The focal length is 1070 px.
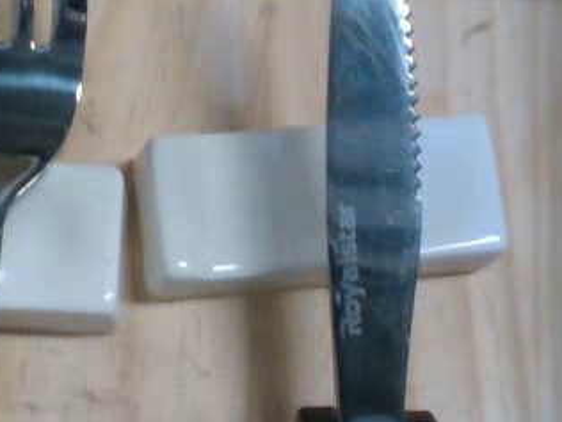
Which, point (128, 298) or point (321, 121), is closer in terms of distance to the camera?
point (128, 298)

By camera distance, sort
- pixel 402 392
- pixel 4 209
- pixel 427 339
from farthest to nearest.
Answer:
pixel 427 339, pixel 4 209, pixel 402 392

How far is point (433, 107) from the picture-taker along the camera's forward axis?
0.853ft

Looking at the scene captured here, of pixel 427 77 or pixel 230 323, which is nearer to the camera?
pixel 230 323

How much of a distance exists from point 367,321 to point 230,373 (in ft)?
0.19

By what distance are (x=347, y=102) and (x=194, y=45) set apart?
7.9 centimetres

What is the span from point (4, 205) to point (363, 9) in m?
0.08

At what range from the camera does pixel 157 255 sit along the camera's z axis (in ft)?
0.74

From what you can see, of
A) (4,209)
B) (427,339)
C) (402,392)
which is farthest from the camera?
(427,339)

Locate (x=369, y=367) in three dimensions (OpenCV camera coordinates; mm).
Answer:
(15, 26, 178)

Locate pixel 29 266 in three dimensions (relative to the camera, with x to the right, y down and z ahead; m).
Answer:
(-0.051, 0.011, 0.215)

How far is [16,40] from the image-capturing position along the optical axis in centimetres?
21.9

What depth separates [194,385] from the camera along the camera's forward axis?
22.8 cm

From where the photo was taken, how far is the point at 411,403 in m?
0.24

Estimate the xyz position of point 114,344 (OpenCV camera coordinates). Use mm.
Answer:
(-35, 29, 227)

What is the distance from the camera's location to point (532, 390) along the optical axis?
0.24 m

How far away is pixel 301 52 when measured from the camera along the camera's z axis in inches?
10.11

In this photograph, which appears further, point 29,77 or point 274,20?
point 274,20

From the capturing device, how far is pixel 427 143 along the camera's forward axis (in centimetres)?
24.1

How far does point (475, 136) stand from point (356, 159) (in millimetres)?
70

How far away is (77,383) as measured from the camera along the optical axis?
0.22 meters

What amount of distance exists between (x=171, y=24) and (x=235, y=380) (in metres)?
0.08
